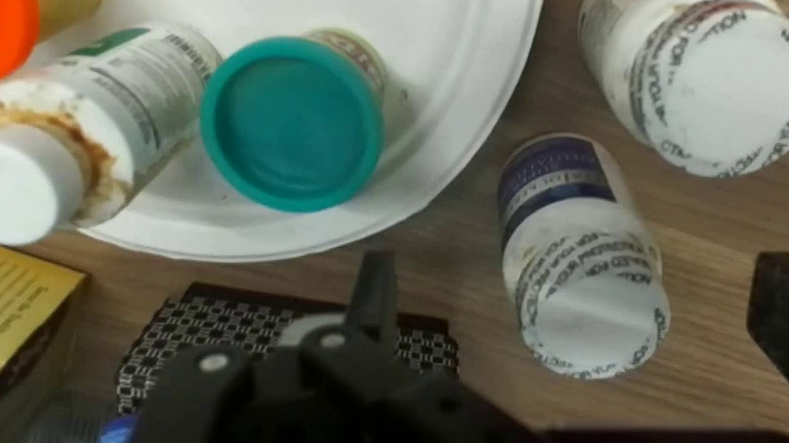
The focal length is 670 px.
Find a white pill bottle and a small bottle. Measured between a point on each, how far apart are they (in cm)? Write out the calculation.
White pill bottle: pixel (582, 257), depth ≈ 17.3 cm
Small bottle: pixel (81, 125), depth ≈ 16.4 cm
Difference in the image plane ≈ 12.9 cm
Depth difference = 17.3 - 16.4 = 0.9 cm
Total distance = sqrt(difference in the image plane^2 + depth difference^2) = sqrt(12.9^2 + 0.9^2) = 12.9 cm
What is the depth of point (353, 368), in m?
0.11
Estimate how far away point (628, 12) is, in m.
0.17
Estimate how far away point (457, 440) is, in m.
0.08
